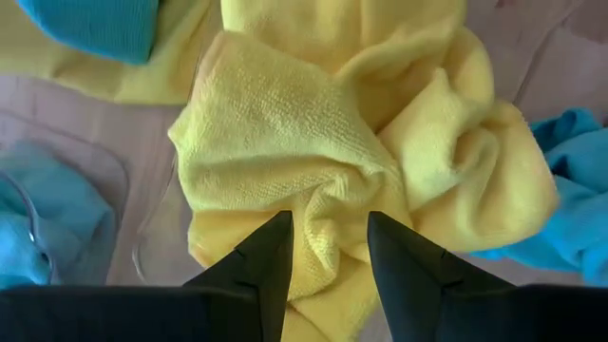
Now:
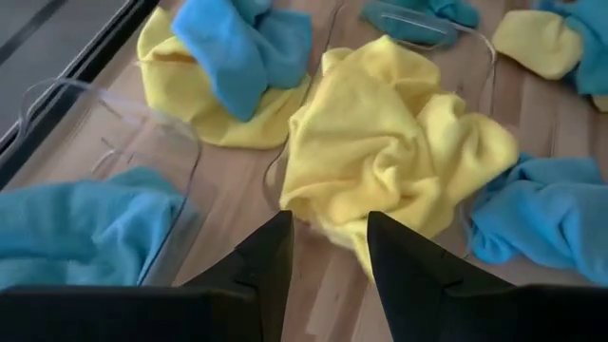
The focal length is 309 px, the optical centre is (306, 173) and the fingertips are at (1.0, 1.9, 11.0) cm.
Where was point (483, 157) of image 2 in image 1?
[487, 211]
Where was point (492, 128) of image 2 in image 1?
[523, 152]
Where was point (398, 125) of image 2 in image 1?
[347, 156]
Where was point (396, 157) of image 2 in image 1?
[343, 200]
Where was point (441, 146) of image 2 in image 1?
[422, 189]
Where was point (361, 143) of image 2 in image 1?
[286, 178]
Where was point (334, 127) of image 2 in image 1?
[237, 159]
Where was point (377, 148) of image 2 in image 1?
[314, 183]
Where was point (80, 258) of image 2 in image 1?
out of view
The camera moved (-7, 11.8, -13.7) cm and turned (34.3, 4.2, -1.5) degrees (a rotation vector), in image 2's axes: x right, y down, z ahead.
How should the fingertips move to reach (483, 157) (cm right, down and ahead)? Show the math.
Match in image 1: (487, 211)
Lens distortion: small
With the camera's turn undone = (487, 211) rotated by (-34.3, -4.2, 1.5) degrees = (504, 443)
Shift in y = 443 − 157 = 286 px
Pixels from centre = 443 − 173 = 270 px
Depth = (focal length × move down − pixels from centre × move ahead) / shift = (309 × 11.8 − 270 × (-13.7)) / 286 = (3646.2 − (-3699)) / 286 = 7345.2 / 286 = 25.7 cm
Right of the camera ≈ 14.9 cm
Down from the camera ≈ -1.4 cm
Offset = (right, down, depth) − fingertips = (14.9, -1.4, 25.7) − (1.0, 1.9, 11.0) = (13.9, -3.3, 14.7) cm
Would closing now pinch that exact spot? no
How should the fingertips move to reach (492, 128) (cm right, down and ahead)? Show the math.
Match in image 1: (523, 152)
Lens distortion: small
With the camera's turn undone = (523, 152) rotated by (-34.3, -4.2, 1.5) degrees = (519, 357)
Shift in y = 357 − 128 = 229 px
Pixels from centre = 357 − 173 = 184 px
Depth = (focal length × move down − pixels from centre × move ahead) / shift = (309 × 11.8 − 184 × (-13.7)) / 229 = (3646.2 − (-2520.8)) / 229 = 6167 / 229 = 26.9 cm
Right of the camera ≈ 16.4 cm
Down from the camera ≈ -4.0 cm
Offset = (right, down, depth) − fingertips = (16.4, -4.0, 26.9) − (1.0, 1.9, 11.0) = (15.4, -5.9, 15.9) cm
Would closing now pinch that exact spot? no
